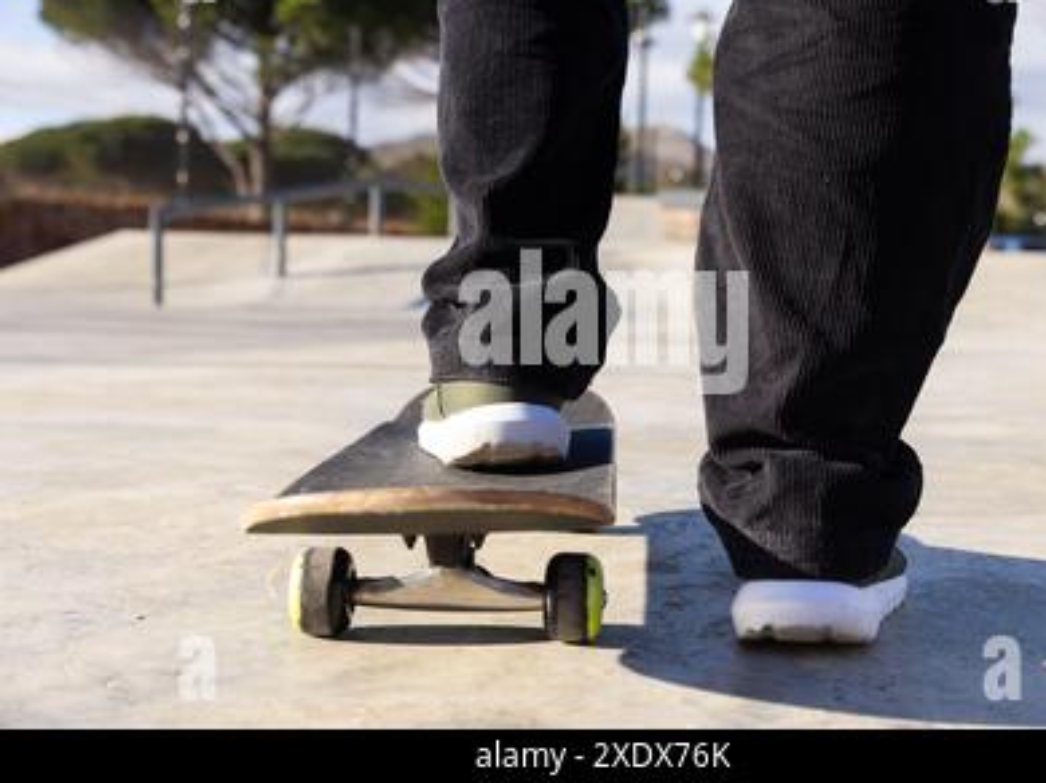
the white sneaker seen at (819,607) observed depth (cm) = 147.5
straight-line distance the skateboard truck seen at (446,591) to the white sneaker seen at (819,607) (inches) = 9.0
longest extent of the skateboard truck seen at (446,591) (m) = 0.188
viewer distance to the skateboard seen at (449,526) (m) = 1.446
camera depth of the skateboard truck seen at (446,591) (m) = 1.520
